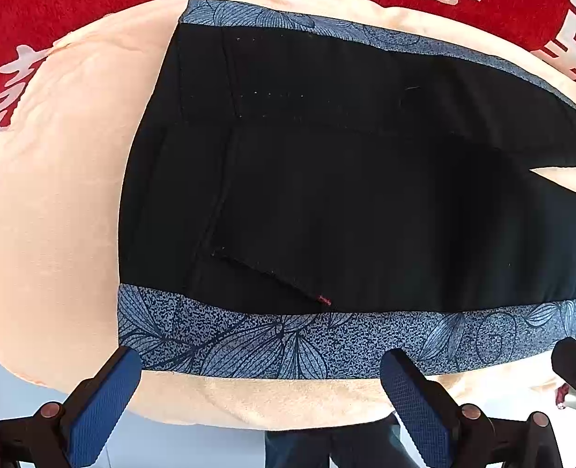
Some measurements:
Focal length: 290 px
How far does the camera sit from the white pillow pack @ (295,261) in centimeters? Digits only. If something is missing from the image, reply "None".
None

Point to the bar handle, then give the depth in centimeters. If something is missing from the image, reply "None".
None

